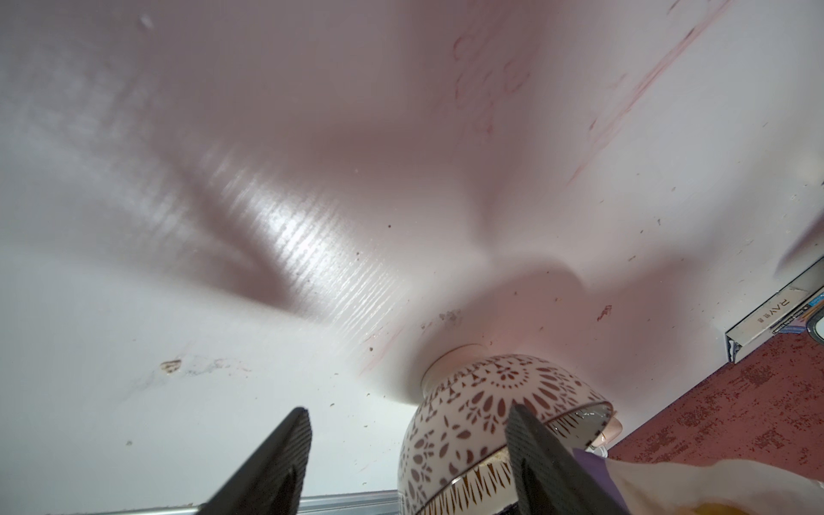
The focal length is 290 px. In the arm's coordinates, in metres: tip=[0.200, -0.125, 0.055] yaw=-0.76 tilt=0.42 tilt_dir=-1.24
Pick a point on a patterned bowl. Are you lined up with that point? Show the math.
Patterned bowl: pixel (453, 469)
Going straight down, the gripper lands at: (372, 316)
Gap right in the image: about 0.014 m
Gap up in the image: about -0.028 m
Image right, in the arm's axes = (cos(yaw), sin(yaw)) = (cos(-0.76), sin(-0.76)) = (0.725, -0.689)
Image up, in the arm's axes = (-sin(yaw), cos(yaw)) = (0.689, 0.725)
Move = gap right * image right + gap up * image up = 0.014 * (0.725, -0.689) + (-0.028) * (0.689, 0.725) = (-0.009, -0.030) m
Target = tip + move = (0.200, -0.125) + (-0.009, -0.030) = (0.191, -0.155) m
Distance to move = sqrt((-0.009)^2 + (-0.030)^2) = 0.031 m
Lined up (within 0.02 m)? 0.031 >= 0.02, so no
